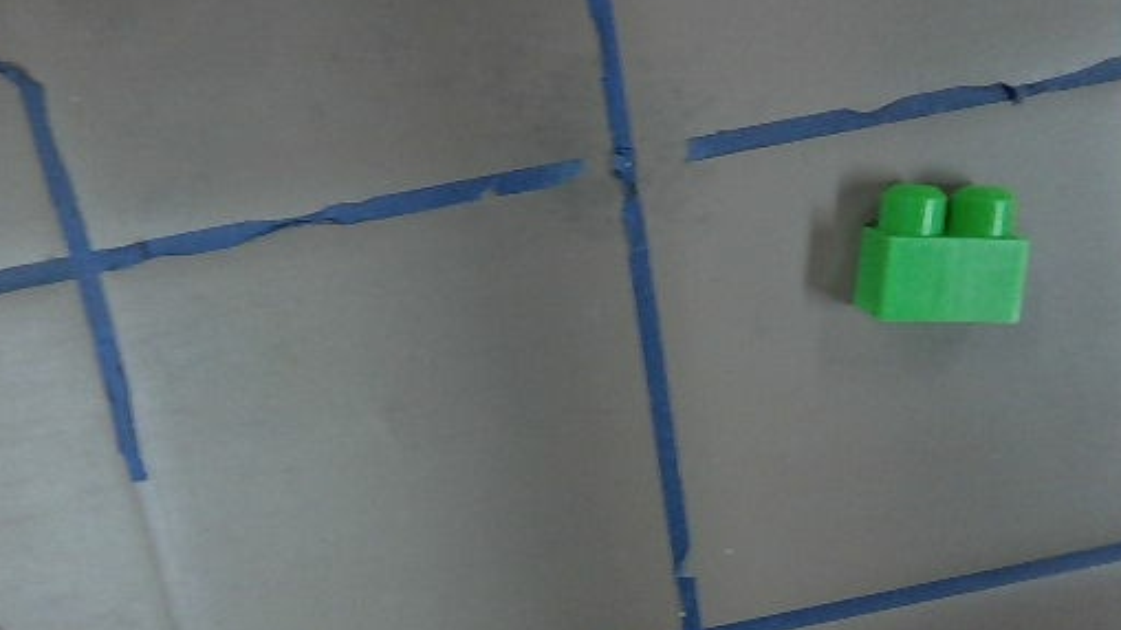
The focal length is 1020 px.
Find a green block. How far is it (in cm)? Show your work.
Location: (928, 267)
Edge pixels: (863, 252), (1028, 256)
Size in pixels = √((1028 - 863)² + (256 - 252)²) = 165 px
Real size ≈ 6.7 cm
Distance from the camera = focal length × real size / size in pixels = 1020 × 6.7 / 165 = 41.4 cm
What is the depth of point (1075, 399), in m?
0.473
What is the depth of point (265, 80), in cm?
41.6
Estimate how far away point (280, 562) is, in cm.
46.8
